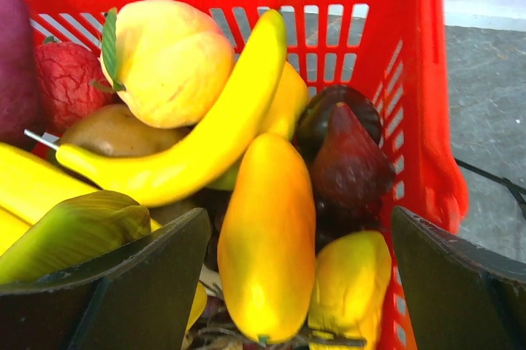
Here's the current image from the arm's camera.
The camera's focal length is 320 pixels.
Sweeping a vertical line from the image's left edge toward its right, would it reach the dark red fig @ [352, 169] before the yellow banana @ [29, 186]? No.
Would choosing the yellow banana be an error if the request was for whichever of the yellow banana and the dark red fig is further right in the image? Yes.
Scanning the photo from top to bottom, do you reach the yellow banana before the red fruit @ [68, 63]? No.
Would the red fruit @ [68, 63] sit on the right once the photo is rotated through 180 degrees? Yes.
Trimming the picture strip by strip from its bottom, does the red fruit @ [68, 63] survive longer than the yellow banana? Yes.
